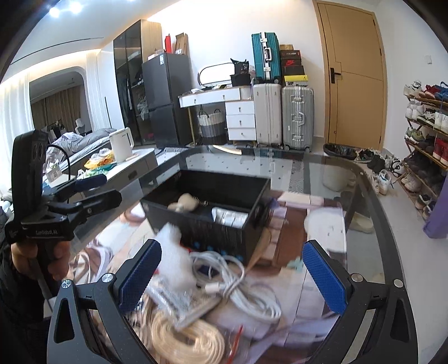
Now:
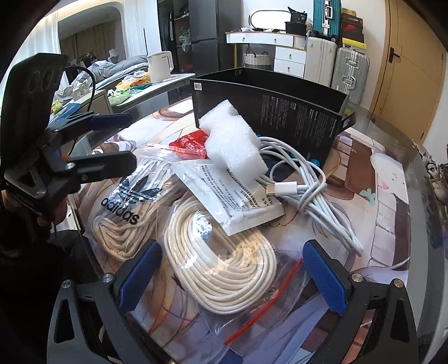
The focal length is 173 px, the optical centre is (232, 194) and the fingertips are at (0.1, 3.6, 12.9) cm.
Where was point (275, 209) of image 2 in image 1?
[211, 301]
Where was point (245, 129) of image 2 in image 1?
[177, 257]
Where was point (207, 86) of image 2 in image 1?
[152, 210]
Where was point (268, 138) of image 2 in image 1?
[198, 253]
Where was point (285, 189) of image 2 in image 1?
[212, 290]
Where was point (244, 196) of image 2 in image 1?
[190, 297]
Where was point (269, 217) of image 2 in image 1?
[208, 307]
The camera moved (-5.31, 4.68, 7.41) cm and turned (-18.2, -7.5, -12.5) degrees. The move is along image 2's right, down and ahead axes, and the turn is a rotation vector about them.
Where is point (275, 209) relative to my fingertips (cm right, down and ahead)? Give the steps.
Match in image 1: (211, 301)
Lens distortion: too large to triangulate
Depth by eye ~ 12.6 cm
Right of the camera = (x - centre x) * depth / focal length = (275 - 232) * 12.6 / 173 = 3.1 cm
Down from the camera = (y - centre y) * depth / focal length = (209 - 194) * 12.6 / 173 = 1.1 cm
From the fingertips = (right, down, depth) - fingertips = (3.1, 1.1, 12.6) - (0.1, 3.6, 12.9) = (3.0, -2.5, -0.3) cm
Between the fingers? no
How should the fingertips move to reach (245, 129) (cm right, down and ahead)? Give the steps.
Match in image 1: (177, 257)
Lens distortion: too large to triangulate
Depth by eye ~ 12.0 cm
Right of the camera ~ 0.9 cm
Down from the camera ~ -4.7 cm
From the fingertips = (right, down, depth) - fingertips = (0.9, -4.7, 12.0) - (0.1, 3.6, 12.9) = (0.8, -8.3, -0.9) cm
Between the fingers? no
